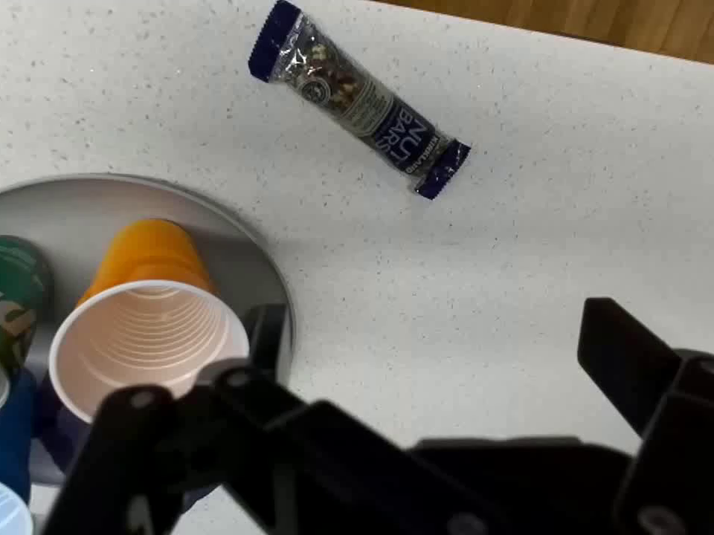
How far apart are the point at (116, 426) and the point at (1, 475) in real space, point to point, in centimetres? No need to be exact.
24 centimetres
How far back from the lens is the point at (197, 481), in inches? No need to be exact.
5 inches
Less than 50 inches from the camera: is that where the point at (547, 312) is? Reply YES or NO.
YES
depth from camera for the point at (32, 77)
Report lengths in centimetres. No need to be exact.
30 centimetres
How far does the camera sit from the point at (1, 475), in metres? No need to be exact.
0.28 metres
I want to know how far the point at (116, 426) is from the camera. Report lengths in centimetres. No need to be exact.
10 centimetres
